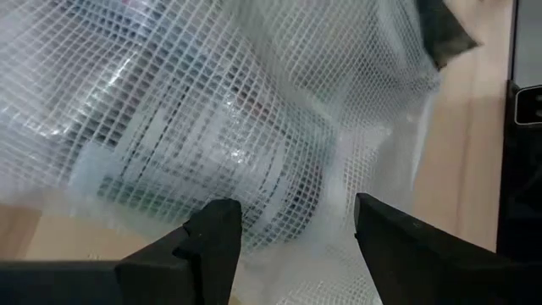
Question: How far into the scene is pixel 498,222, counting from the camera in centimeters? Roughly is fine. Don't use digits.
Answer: Thirty centimetres.

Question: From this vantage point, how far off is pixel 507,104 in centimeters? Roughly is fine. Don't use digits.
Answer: Thirty-one centimetres.

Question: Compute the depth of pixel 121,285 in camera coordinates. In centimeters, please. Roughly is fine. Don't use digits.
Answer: Four centimetres.

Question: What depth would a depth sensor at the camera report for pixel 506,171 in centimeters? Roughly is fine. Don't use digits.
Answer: Thirty centimetres.

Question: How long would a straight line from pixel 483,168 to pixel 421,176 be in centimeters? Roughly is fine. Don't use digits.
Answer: Ten centimetres.

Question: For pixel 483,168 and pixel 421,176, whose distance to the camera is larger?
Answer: Pixel 483,168.

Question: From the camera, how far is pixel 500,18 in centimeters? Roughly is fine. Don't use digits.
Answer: Thirty-two centimetres.

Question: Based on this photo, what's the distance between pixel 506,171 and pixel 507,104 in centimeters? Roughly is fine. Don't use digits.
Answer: Eight centimetres.

